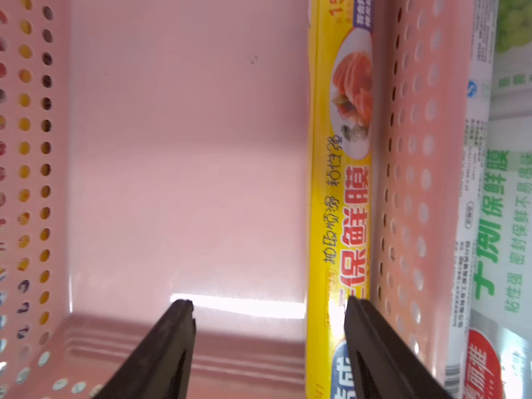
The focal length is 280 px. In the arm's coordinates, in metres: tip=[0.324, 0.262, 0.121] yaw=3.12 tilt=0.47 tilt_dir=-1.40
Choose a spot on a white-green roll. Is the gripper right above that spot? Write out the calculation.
White-green roll: pixel (510, 174)
Spot straight below the gripper: (283, 233)
Offset right in the picture ~ 0.126 m
Offset up in the picture ~ 0.045 m
Picture right, in the arm's axes = (cos(yaw), sin(yaw)) = (cos(3.12), sin(3.12)) = (-1.000, 0.022)
Picture up, in the arm's axes = (-sin(yaw), cos(yaw)) = (-0.022, -1.000)
Move = offset right * picture right + offset up * picture up = 0.126 * (-1.000, 0.022) + 0.045 * (-0.022, -1.000) = (-0.127, -0.042) m
Target = tip + move = (0.324, 0.262) + (-0.127, -0.042) = (0.197, 0.220) m
Distance to move = sqrt((-0.127)**2 + (-0.042)**2) = 0.134 m
Lined up (within 0.02 m)? 0.134 >= 0.02, so no
